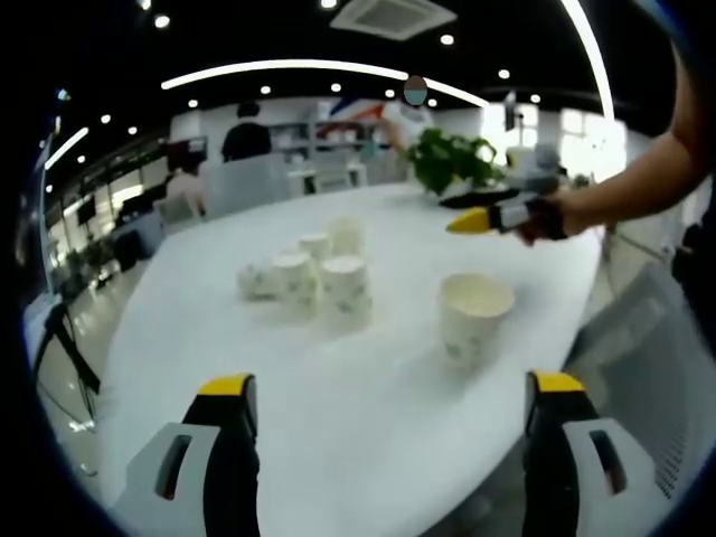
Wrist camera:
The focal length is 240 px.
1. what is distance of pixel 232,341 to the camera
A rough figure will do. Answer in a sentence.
It's about 26cm away.
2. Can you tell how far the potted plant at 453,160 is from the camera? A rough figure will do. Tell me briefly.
Maybe 71cm.
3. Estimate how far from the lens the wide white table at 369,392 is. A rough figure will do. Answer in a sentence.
It's 21cm away.
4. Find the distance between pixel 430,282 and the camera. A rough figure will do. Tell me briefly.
Somewhere near 39cm.
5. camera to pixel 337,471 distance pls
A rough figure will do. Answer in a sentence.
It's roughly 14cm from the lens.
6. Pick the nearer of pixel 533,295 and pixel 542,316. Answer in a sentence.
Pixel 542,316 is nearer.
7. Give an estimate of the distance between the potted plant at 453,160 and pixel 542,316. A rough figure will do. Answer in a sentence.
They're about 60cm apart.
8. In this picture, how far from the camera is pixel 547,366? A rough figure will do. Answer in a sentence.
I'd estimate 22cm.
